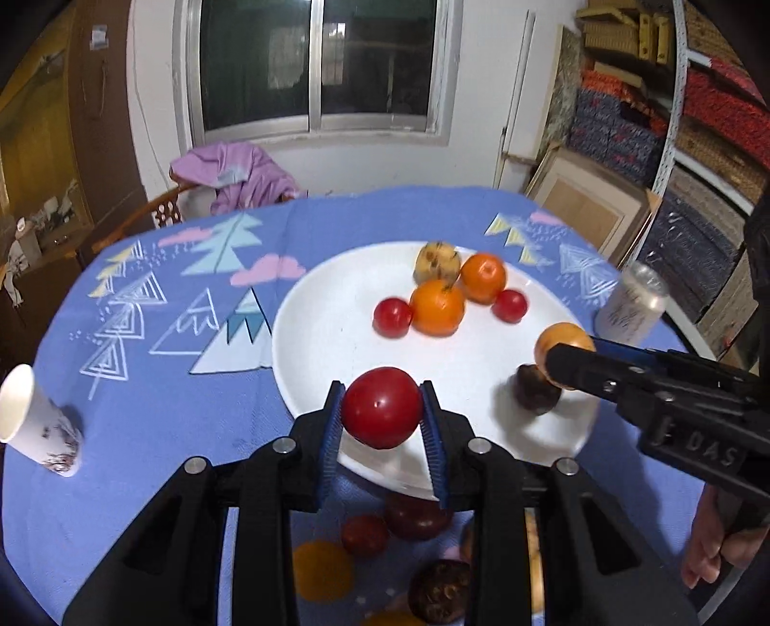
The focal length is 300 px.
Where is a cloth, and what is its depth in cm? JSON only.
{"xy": [159, 414], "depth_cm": 18.2}
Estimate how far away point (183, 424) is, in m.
0.18
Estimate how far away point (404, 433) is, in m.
0.10
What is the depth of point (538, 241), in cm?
40.0
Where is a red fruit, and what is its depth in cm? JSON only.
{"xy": [381, 407], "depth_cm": 10.0}
